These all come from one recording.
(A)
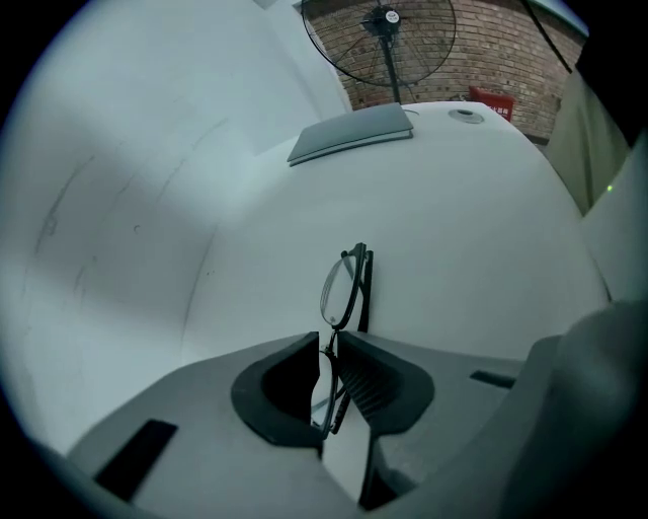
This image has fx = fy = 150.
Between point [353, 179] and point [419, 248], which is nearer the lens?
Point [419, 248].
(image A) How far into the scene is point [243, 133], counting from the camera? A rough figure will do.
Around 33 cm.
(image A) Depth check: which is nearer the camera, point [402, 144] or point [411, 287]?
Point [411, 287].
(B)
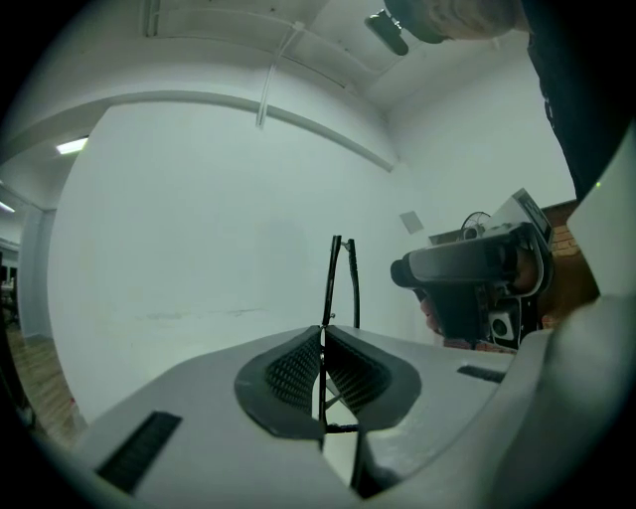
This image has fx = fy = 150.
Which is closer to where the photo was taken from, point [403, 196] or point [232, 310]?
Point [232, 310].
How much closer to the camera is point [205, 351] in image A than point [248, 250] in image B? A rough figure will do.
40 cm.
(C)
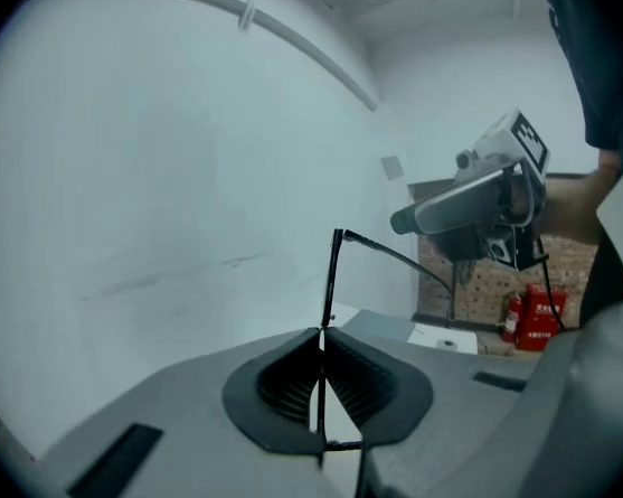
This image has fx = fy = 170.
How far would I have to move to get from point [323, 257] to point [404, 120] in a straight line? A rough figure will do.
Around 151 cm.
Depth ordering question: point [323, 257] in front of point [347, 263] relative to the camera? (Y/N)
Y.
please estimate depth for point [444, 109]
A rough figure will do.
Around 95 cm.
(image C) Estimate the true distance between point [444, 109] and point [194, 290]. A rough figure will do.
Around 203 cm.
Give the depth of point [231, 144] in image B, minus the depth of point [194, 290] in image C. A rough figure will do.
19 cm.
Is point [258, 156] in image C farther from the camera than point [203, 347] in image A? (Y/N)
Y.
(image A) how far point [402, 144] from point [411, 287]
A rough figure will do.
Around 23 cm.
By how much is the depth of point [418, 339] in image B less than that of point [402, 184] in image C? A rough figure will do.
23 cm.
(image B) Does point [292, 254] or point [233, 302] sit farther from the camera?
Point [292, 254].
